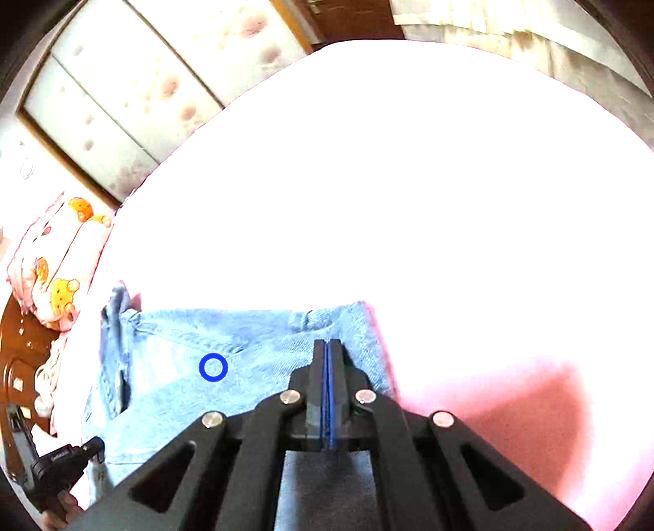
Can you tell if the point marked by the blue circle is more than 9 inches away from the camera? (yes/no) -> no
